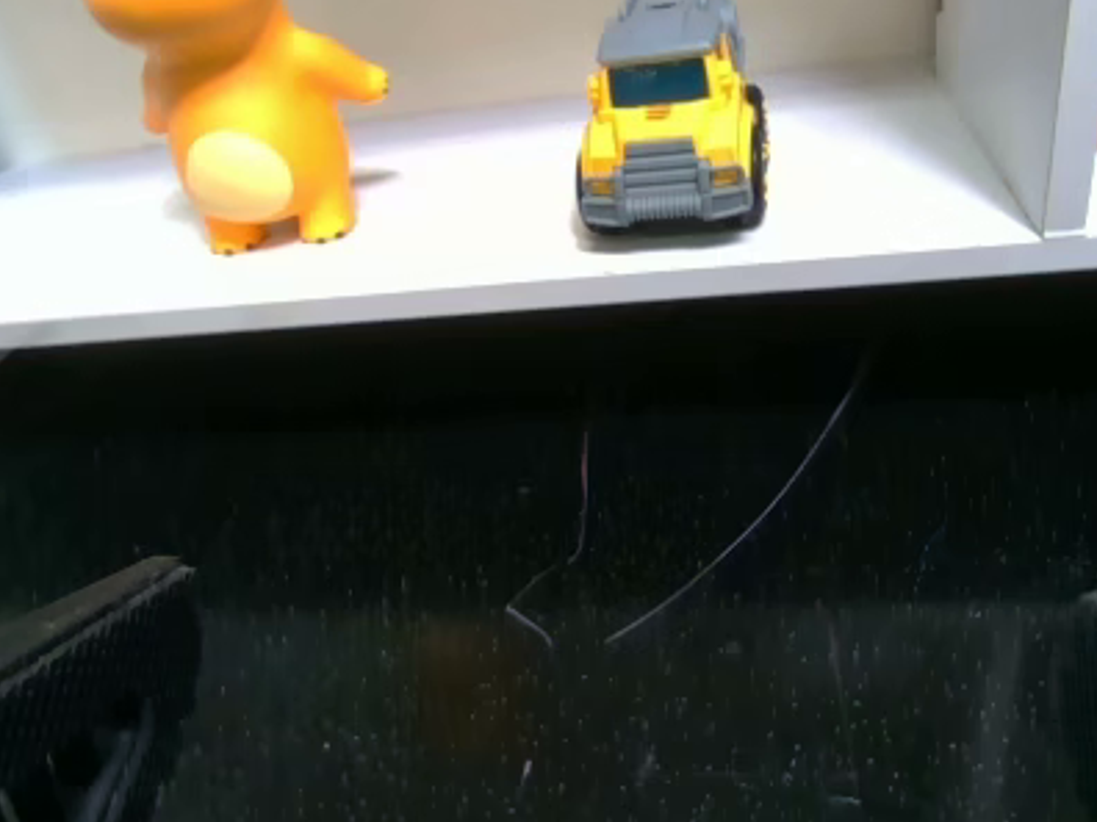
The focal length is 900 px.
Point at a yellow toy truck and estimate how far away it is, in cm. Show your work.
Location: (674, 150)
Opposite edges: (591, 106), (763, 106)
Size in pixels = 763 - 591 = 172 px
True size ≈ 5.8 cm
Distance = focal length × true size / size in pixels = 900 × 5.8 / 172 = 30.3 cm
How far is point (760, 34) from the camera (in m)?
0.440
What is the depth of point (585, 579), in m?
0.309
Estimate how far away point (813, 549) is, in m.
0.305
